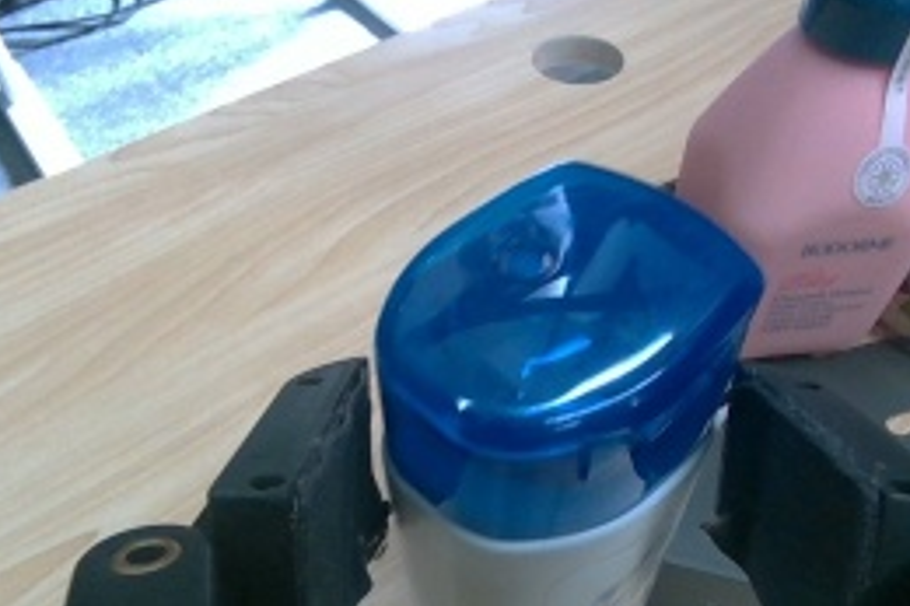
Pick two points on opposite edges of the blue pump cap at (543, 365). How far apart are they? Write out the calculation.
True size ≈ 4.4 cm
Endpoints: (418, 492), (695, 214)
Apparent size = √((695 − 418)² + (492 − 214)²) = 392 px
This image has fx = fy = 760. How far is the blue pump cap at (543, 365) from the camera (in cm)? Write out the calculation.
Depth = focal length × true size ÷ apparent size = 760 × 4.4 ÷ 392 = 8.5 cm
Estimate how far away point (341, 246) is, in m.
0.33
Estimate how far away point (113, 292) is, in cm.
31.2
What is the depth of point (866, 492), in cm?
7.4
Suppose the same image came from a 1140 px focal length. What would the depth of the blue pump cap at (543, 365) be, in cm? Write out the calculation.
Depth = focal length × true size ÷ apparent size = 1140 × 4.4 ÷ 392 = 12.8 cm
